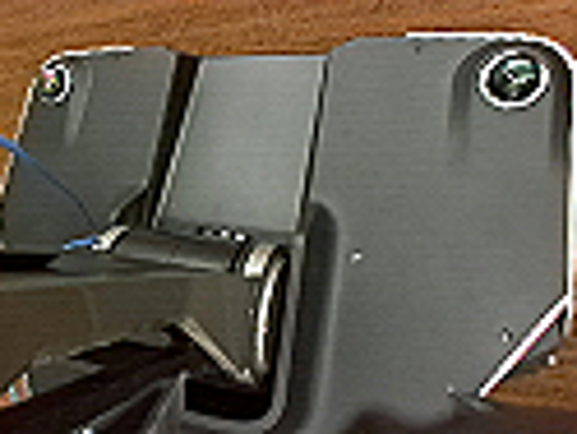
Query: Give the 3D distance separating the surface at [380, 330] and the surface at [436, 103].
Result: About 227 mm apart.
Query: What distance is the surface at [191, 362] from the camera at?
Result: Approximately 279 mm.
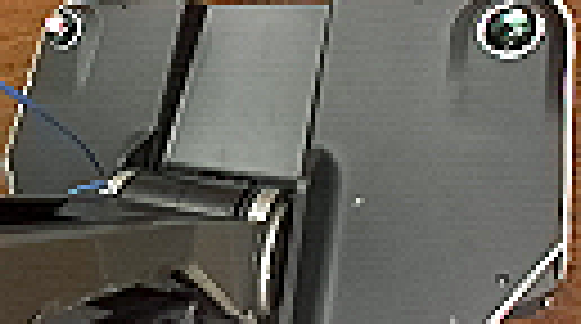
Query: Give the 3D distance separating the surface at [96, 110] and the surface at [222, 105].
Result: About 166 mm apart.
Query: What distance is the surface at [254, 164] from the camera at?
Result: Approximately 466 mm.
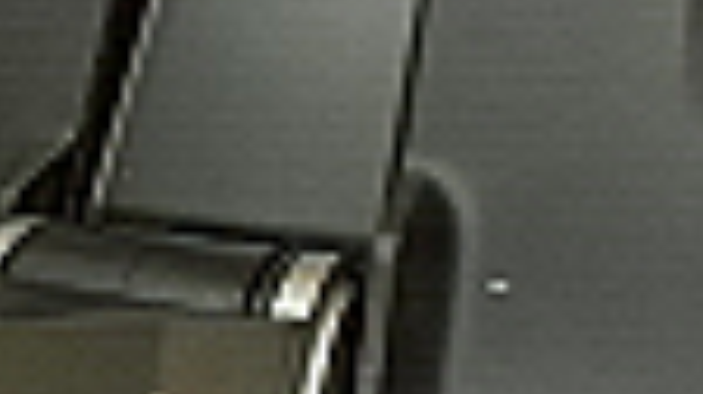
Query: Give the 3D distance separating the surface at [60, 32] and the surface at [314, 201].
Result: About 187 mm apart.
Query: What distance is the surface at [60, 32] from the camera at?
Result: Approximately 496 mm.
